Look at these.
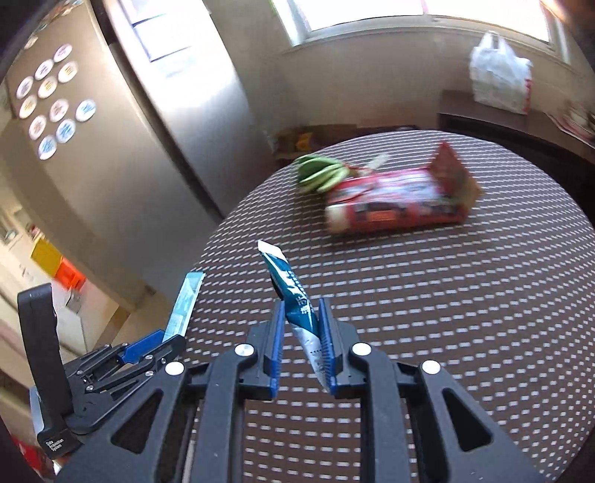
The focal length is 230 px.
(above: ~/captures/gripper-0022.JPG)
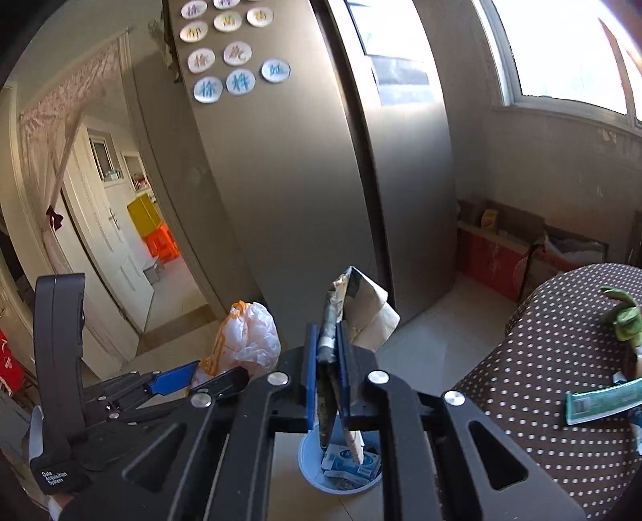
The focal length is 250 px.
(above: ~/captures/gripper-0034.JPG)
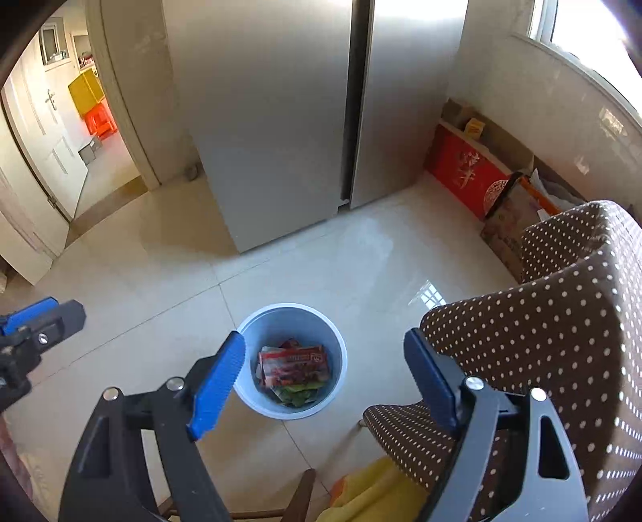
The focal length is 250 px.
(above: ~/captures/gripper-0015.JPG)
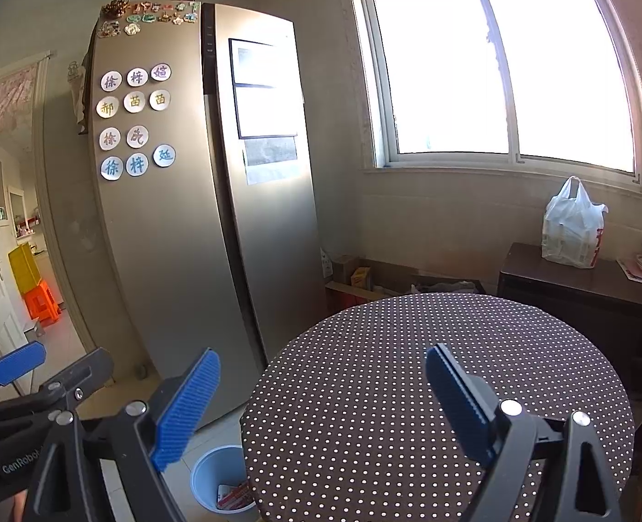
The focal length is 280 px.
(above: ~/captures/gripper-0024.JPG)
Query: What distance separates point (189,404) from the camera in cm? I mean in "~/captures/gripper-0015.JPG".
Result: 6.5 centimetres
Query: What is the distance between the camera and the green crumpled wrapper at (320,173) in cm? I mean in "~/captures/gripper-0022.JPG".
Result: 26.1 centimetres
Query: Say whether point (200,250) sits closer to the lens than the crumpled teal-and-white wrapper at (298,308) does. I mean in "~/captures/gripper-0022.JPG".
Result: Nope
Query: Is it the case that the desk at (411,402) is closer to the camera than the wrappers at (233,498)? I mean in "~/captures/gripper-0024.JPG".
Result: Yep
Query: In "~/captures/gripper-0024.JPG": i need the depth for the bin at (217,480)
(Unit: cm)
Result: 67.2 centimetres
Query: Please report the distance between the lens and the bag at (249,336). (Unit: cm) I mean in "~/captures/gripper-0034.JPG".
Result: 17.8 centimetres
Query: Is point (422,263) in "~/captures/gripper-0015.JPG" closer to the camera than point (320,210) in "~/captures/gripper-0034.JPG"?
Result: Nope
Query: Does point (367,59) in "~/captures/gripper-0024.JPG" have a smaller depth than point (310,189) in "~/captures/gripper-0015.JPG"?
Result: Nope
